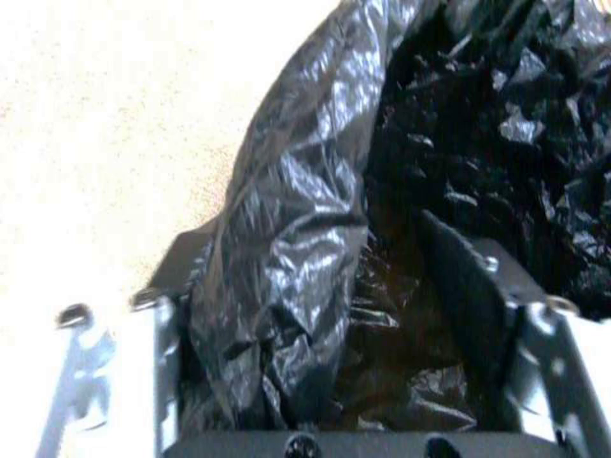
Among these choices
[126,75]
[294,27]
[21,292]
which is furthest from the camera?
[294,27]

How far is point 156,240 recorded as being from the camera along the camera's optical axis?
30.7cm

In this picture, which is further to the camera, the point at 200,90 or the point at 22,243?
the point at 200,90

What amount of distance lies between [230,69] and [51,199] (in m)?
0.197

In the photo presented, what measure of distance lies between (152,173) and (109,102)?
0.065 metres

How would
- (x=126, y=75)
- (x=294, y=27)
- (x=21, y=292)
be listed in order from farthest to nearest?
(x=294, y=27)
(x=126, y=75)
(x=21, y=292)

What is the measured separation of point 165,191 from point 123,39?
0.403 feet

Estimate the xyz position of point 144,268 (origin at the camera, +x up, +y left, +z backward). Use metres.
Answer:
(-0.029, 0.155, -0.302)

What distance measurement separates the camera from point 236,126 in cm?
34.6

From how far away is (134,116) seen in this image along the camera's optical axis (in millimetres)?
311

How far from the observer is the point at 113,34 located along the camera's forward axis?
1.016 feet

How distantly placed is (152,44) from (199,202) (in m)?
0.133

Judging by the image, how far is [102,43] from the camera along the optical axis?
0.306m

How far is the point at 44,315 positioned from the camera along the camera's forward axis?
271mm

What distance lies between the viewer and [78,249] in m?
0.284

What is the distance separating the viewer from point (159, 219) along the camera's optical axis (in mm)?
310

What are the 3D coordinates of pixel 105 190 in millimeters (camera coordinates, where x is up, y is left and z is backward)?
(27, 190, -296)

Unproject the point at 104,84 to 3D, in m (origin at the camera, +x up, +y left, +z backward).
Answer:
(0.106, 0.196, -0.303)

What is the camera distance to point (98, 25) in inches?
12.03

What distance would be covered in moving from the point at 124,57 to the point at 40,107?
0.081 metres

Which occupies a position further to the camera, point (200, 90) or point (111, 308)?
point (200, 90)

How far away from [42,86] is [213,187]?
0.165 metres

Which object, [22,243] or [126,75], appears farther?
[126,75]
